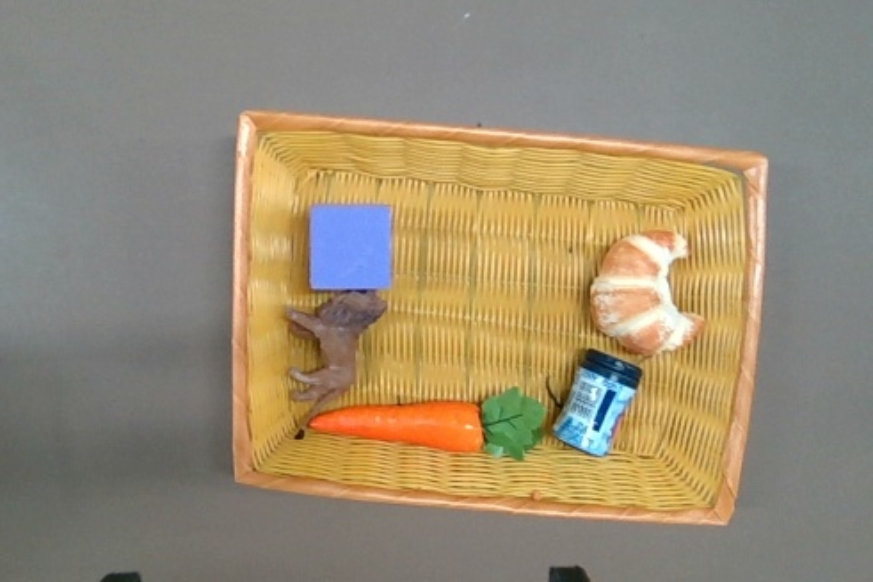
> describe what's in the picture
A yellow wicker basket on a grey surface holds a purple block, a brown toy lion, a carrot with green leaves, a croissant and a small blue container with a black lid.
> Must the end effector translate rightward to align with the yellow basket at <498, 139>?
Yes
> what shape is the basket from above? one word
Rectangular
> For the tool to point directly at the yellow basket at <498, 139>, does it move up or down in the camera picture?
It's up.
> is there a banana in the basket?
No, there's no banana in the basket.
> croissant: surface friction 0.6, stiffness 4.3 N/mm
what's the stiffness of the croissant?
The croissant's stiffness is 4.3 N/mm.
